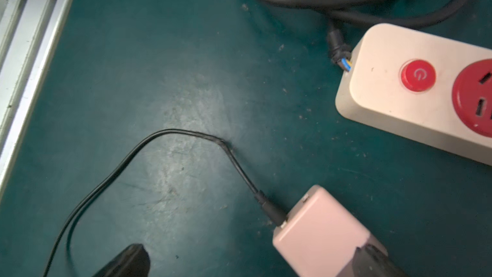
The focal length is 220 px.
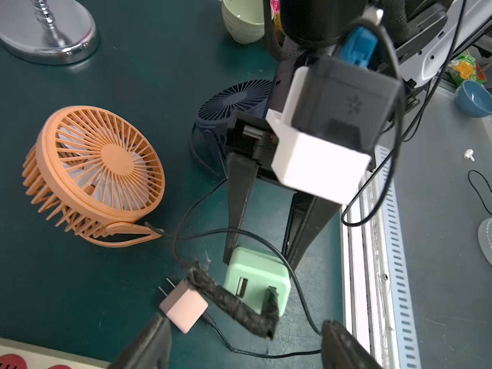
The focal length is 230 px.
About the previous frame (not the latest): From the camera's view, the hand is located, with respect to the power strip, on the left.
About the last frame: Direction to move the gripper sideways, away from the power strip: right.
